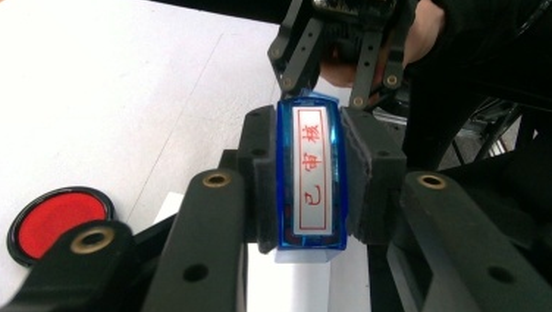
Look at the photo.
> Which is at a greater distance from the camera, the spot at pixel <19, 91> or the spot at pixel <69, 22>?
The spot at pixel <69, 22>.
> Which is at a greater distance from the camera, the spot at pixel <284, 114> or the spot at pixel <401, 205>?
The spot at pixel <284, 114>.
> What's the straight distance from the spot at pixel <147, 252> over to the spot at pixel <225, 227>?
About 2.3 centimetres.
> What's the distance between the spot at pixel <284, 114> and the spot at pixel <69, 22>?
About 47.1 centimetres.
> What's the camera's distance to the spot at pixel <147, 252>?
About 7.3 centimetres.
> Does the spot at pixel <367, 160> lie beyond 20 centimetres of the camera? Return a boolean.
False
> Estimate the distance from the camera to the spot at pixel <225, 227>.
About 6.4 centimetres.
